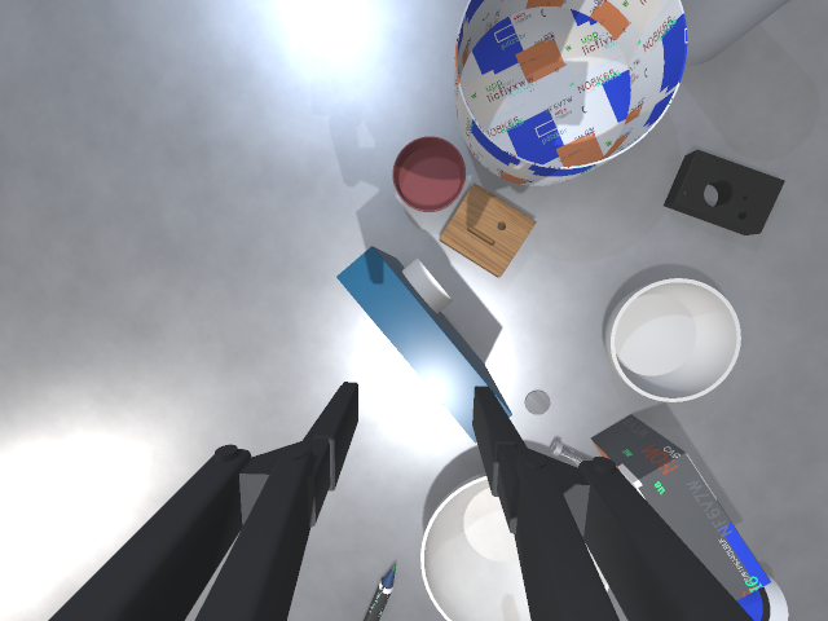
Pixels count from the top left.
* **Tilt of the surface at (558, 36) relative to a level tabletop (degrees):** 0
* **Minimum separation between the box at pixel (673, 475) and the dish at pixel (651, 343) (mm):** 25
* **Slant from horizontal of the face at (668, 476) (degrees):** 0
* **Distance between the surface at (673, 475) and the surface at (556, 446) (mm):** 94
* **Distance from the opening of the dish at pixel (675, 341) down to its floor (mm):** 33
